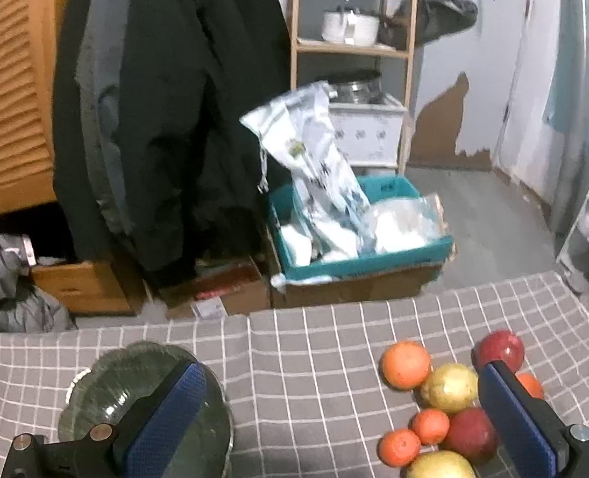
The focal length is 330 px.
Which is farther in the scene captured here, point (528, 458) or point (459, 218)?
point (459, 218)

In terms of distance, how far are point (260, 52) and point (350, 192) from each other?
0.39m

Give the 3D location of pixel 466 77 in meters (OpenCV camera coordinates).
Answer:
(0.881, -0.895, 1.443)

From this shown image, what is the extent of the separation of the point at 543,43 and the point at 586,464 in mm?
2011

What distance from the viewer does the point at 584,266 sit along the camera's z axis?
39.19 inches

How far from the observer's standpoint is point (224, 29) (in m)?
0.52

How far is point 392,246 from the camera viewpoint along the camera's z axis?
2.127ft

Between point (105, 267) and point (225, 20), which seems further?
point (105, 267)

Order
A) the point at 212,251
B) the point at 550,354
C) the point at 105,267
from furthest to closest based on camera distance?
1. the point at 212,251
2. the point at 105,267
3. the point at 550,354

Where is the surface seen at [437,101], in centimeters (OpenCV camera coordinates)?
(73.1, -75.5, 153.6)

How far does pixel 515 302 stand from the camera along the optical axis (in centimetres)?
46.6

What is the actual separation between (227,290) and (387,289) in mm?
423

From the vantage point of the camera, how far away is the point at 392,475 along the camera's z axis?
28.8 centimetres

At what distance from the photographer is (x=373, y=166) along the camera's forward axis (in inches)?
33.44

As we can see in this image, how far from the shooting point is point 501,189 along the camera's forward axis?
1597 millimetres

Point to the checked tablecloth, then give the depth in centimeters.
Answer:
(321, 350), 42.5 centimeters

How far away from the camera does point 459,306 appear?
0.46 meters

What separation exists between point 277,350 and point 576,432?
1.295 ft
